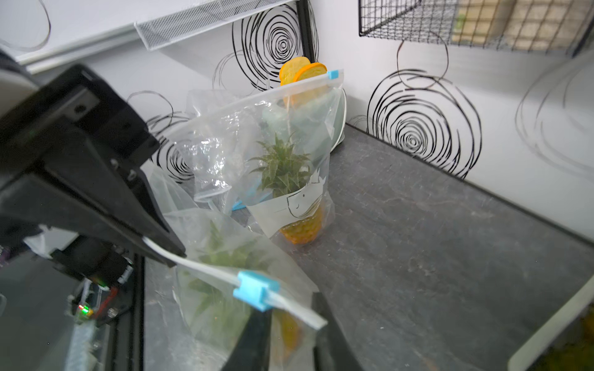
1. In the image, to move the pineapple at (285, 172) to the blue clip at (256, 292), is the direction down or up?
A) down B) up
A
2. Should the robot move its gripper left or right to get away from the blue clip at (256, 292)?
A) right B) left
A
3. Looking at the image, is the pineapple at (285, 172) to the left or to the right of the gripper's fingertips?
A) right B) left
B
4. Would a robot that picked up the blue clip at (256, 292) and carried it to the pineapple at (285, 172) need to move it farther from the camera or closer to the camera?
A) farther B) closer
A
